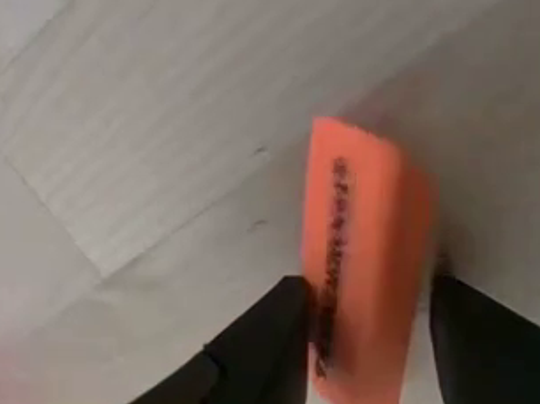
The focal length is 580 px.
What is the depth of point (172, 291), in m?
0.121
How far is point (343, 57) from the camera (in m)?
0.096
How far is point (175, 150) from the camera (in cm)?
10.9
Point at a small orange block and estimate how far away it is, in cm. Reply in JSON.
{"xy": [362, 290], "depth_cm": 9.7}
